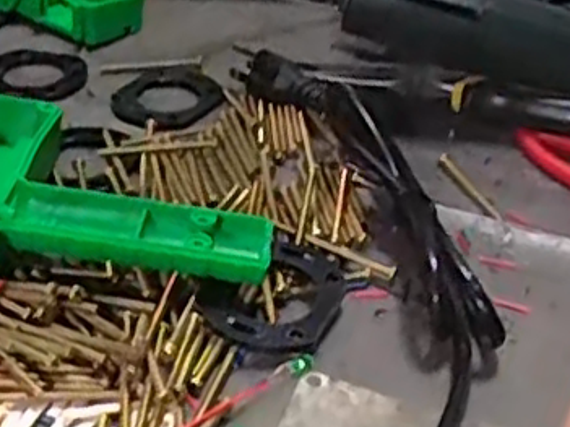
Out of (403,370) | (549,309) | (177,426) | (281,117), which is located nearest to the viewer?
(177,426)

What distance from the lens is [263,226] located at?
36.3 centimetres

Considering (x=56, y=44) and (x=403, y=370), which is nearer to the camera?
(x=403, y=370)

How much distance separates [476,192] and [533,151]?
0.05 m

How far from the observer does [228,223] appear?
0.36m

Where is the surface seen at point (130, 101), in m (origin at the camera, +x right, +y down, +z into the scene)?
(-0.081, -0.059, 0.492)

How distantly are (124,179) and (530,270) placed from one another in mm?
181

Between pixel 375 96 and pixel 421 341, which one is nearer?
pixel 421 341

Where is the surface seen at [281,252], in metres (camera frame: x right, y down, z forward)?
(-0.001, 0.016, 0.373)

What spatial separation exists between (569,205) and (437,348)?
136 mm

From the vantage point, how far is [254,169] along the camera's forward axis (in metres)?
0.44

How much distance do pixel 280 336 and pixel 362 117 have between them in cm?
12.1

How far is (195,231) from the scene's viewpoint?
35.5 cm

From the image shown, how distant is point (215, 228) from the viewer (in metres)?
0.36

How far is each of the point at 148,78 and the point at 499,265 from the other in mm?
223

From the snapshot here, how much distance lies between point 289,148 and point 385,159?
0.07 meters

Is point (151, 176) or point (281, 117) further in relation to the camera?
point (281, 117)

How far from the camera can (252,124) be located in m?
0.47

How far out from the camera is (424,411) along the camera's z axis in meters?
0.32

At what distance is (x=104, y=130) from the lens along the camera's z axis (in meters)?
0.46

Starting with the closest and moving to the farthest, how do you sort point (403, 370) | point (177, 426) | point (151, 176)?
point (177, 426), point (403, 370), point (151, 176)

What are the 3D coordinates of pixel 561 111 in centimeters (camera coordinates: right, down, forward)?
(13.7, -5.1, 48.0)

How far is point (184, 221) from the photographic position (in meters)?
0.36
